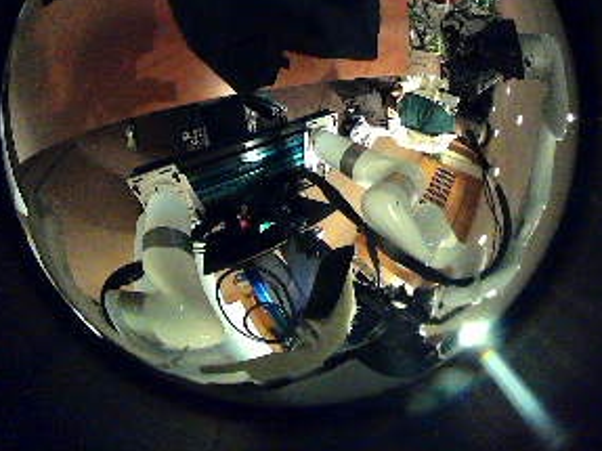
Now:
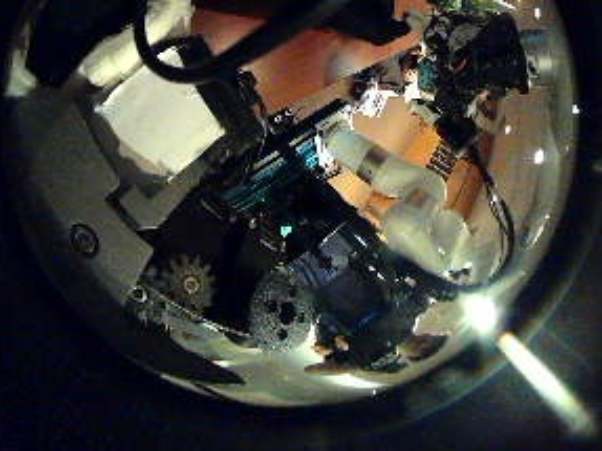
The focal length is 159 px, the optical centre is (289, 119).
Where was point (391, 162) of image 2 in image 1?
[370, 153]
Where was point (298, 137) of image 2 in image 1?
[289, 129]
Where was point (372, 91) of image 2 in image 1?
[361, 128]
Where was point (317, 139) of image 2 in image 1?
[306, 136]
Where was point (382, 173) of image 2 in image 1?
[361, 161]
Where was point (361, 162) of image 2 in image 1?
[342, 157]
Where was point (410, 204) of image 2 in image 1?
[388, 183]
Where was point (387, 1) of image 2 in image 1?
[370, 31]
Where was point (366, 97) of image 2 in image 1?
[354, 133]
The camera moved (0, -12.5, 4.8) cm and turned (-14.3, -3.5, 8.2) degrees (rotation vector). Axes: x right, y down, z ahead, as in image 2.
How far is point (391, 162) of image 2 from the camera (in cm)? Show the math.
Same point in image 1: (370, 153)
Lens distortion: too large to triangulate
Depth by eye ≈ 29.3 cm
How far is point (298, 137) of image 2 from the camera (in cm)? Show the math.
Same point in image 1: (289, 129)
Lens distortion: small
With the camera's turn undone = (289, 129) rotated by (14.3, 3.5, -8.2) degrees = (297, 88)
Disparity in y = 88 − 137 = -49 px
Pixels from centre = 88 − 119 = -31 px
Depth = (focal length × move down − pixels from centre × move ahead) / disparity = (159 × (-12.5) − (-31) × 4.8) / (-49) = (-1987.5 − (-148.8)) / (-49) = -1838.7 / (-49) = 37.5 cm
